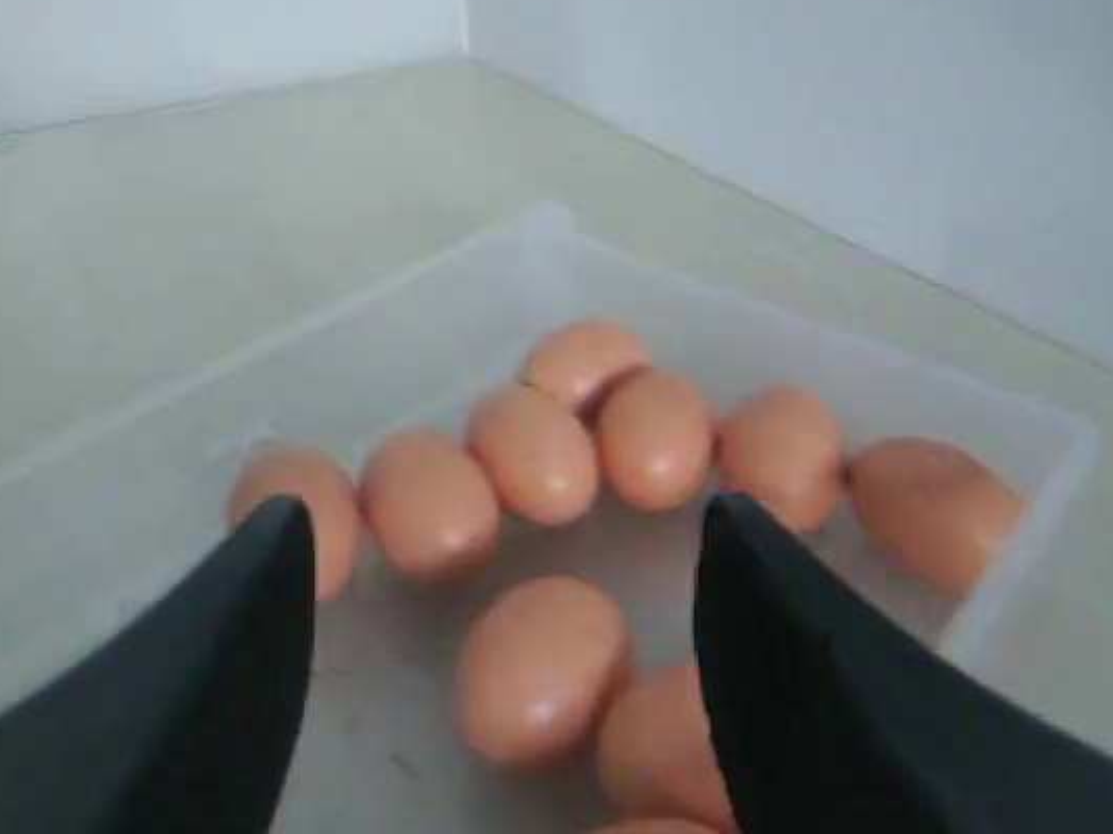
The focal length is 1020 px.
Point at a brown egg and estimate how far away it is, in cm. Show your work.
Location: (545, 661)
Edge pixels: (483, 758), (589, 586)
Apparent size = sqrt((589 - 483)^2 + (758 - 586)^2) = 202 px
True size ≈ 5.2 cm
Distance from the camera = focal length * true size / apparent size = 1020 * 5.2 / 202 = 26.3 cm
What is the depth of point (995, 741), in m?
0.07
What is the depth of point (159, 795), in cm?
6.8
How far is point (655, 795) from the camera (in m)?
0.24
